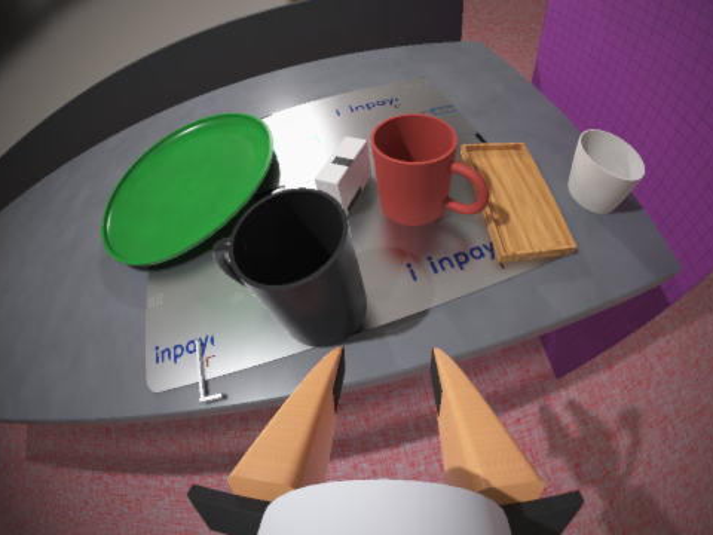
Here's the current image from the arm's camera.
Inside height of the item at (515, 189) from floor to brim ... 0.9 cm
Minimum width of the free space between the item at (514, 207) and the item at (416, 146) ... 1.9 cm
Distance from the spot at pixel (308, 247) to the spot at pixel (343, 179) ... 7.4 cm
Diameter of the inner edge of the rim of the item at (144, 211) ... 26.3 cm
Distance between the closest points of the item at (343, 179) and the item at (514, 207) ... 10.7 cm
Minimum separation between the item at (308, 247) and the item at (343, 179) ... 5.5 cm
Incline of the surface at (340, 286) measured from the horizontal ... 90°
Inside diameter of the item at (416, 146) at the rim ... 6.8 cm
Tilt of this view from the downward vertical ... 32°
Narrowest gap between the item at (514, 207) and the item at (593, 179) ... 3.4 cm
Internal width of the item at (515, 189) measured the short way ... 7.4 cm
